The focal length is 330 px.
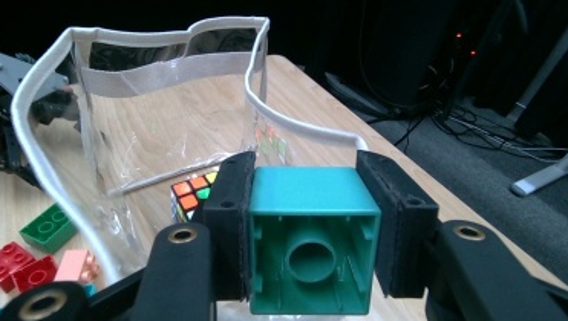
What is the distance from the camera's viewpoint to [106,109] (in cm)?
51.1

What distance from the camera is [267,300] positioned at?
88mm

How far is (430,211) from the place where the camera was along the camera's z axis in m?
0.074

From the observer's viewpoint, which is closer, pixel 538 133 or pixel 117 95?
pixel 117 95

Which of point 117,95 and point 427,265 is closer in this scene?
point 427,265

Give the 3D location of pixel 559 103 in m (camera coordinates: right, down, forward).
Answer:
(1.426, -0.298, 1.741)

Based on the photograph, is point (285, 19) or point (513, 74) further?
point (513, 74)

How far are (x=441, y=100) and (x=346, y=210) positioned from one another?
1965 mm

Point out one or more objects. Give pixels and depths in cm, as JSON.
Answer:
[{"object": "teal brick", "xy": [313, 239], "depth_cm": 8.6}]

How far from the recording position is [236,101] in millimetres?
581

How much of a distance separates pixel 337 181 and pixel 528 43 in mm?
2268

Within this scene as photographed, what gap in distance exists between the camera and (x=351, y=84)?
6.108ft

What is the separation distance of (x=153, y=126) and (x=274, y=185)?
451 mm

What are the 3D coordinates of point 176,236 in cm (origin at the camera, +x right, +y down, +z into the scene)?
(-2.3, 1.6, 7.0)

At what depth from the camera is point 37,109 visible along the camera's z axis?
1.280 feet

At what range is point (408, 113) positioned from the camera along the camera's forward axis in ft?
5.953

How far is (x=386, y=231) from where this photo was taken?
0.262ft

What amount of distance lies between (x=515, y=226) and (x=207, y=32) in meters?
1.514
